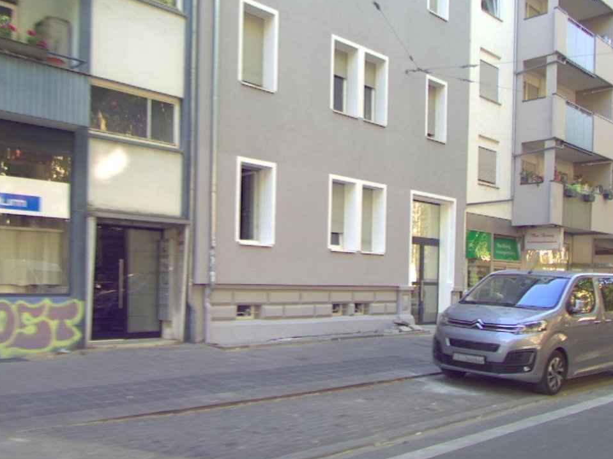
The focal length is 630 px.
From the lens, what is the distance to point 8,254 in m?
10.4

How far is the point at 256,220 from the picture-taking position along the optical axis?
14556 millimetres

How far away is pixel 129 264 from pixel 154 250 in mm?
765

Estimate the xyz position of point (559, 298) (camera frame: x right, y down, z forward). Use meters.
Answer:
(3.88, 1.04, 10.32)

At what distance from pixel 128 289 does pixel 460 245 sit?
11.5 meters

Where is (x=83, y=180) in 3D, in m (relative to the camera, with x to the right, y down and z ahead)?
(-3.99, -0.86, 11.05)

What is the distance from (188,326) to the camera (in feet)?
41.4

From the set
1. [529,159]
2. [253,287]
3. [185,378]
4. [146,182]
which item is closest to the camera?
[185,378]

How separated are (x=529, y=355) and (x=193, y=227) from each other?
660cm

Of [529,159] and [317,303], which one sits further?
[529,159]

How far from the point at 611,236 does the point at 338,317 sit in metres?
19.0

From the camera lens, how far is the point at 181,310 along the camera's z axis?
1246cm

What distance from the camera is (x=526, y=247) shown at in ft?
78.2

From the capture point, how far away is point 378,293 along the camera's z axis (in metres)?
17.2

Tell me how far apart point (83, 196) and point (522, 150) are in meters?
16.7

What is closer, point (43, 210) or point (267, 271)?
point (43, 210)

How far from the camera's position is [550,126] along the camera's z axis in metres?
22.6

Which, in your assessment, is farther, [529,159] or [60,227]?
[529,159]

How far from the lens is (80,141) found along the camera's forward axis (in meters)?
11.0

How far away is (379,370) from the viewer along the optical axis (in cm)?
1060

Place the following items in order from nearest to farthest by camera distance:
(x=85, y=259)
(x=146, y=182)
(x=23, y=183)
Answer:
(x=23, y=183) → (x=85, y=259) → (x=146, y=182)

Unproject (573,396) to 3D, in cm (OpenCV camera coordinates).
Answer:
(386, 237, 963)

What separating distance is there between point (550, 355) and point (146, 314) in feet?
24.3
